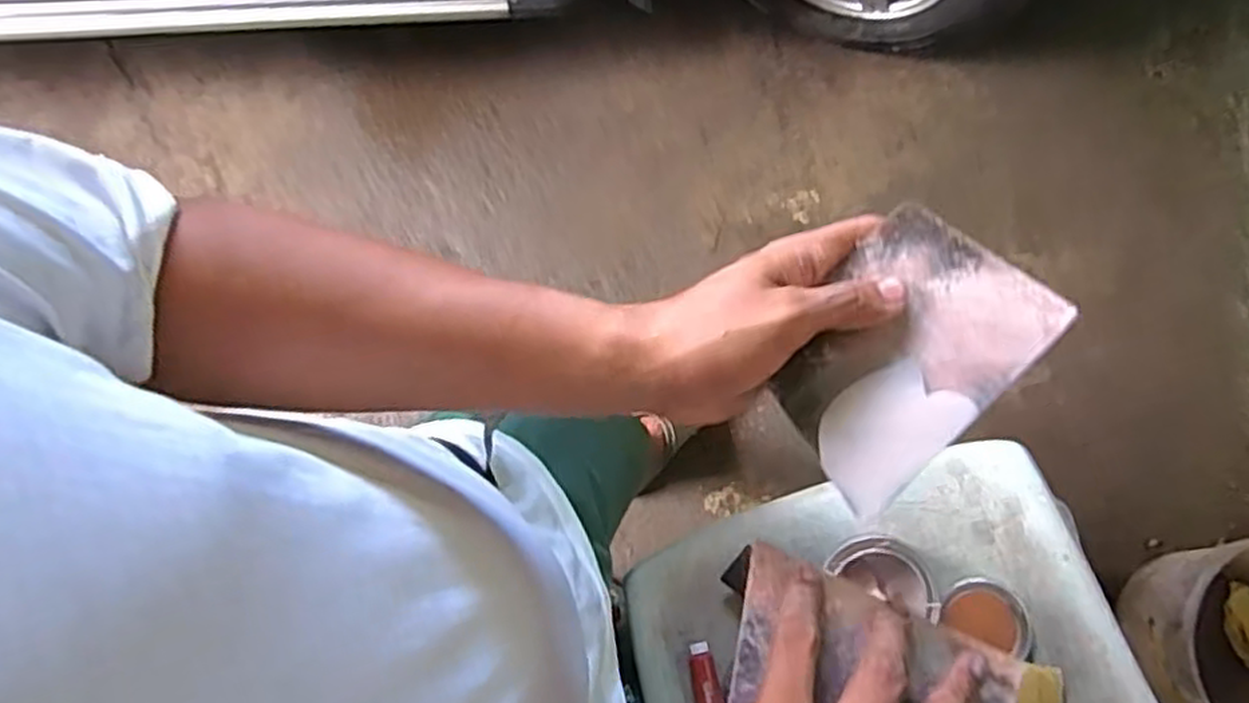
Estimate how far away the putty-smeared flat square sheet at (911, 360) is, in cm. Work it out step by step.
Opposite edges: (826, 478), (1033, 277)
Physical span ≈ 13.9 cm
Span in the image = √((1033 − 826)² + (478 − 277)²) = 289 px
Focal length ≈ 820 px
Depth = focal length × physical span ÷ span in the image = 820 × 13.9 ÷ 289 = 39.4 cm
